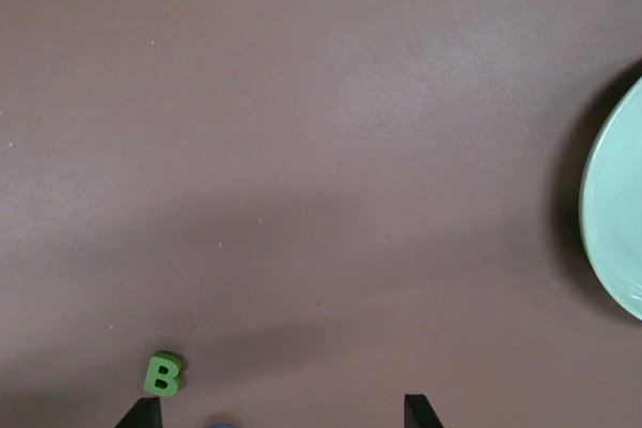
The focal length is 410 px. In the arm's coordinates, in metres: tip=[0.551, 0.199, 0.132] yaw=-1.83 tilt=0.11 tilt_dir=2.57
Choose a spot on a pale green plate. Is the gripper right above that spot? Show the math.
Pale green plate: at (613, 197)
Spot straight below the gripper: (299, 295)
Offset right in the image ≈ 0.214 m
Offset up in the image ≈ 0.068 m
Image right, in the arm's axes = (cos(yaw), sin(yaw)) = (cos(-1.83), sin(-1.83)) = (-0.256, -0.967)
Image up, in the arm's axes = (-sin(yaw), cos(yaw)) = (0.967, -0.256)
Move = offset right × image right + offset up × image up = 0.214 × (-0.256, -0.967) + 0.068 × (0.967, -0.256) = (0.011, -0.224) m
New position = tip + move = (0.551, 0.199) + (0.011, -0.224) = (0.562, -0.025) m
Distance to move = √(0.011² + (-0.224)²) = 0.224 m
Lined up (within 0.02 m)? 0.224 ≥ 0.02, so no
